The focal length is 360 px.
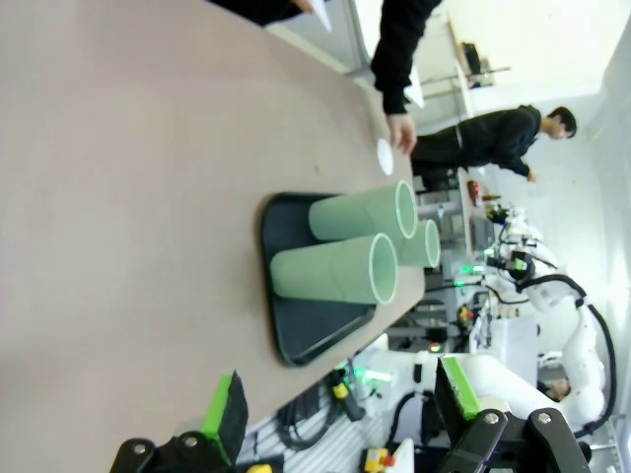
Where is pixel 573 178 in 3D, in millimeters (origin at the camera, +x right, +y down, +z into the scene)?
(3609, -887, 3883)

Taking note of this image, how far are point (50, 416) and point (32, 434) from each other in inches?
1.06

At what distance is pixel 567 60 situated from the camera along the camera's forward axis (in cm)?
315.4

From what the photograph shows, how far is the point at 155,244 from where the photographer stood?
37.5cm

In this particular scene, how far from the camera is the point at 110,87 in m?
0.33

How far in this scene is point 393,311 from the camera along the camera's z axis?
88.9 centimetres

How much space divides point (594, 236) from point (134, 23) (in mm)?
5231

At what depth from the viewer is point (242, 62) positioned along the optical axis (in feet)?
1.89

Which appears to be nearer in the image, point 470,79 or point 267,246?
point 267,246

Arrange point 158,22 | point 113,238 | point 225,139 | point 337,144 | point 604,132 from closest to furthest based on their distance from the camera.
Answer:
point 113,238, point 158,22, point 225,139, point 337,144, point 604,132

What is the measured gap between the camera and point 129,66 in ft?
1.16

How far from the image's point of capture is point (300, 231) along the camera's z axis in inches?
22.49

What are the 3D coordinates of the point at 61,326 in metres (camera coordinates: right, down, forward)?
(-0.219, 0.073, 0.257)

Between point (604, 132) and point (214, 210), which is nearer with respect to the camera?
point (214, 210)

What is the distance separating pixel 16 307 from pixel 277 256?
0.35 m

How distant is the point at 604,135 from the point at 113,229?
5.30m

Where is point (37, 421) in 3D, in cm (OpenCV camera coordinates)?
(-23.2, 15.2, 21.3)

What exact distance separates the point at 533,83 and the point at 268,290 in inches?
181.19

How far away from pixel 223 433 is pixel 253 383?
1.406 feet

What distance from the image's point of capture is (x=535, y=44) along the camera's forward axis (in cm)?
320.9

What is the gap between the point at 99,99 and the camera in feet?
1.03

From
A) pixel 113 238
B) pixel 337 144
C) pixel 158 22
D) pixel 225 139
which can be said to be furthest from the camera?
pixel 337 144

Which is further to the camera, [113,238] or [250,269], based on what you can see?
[250,269]
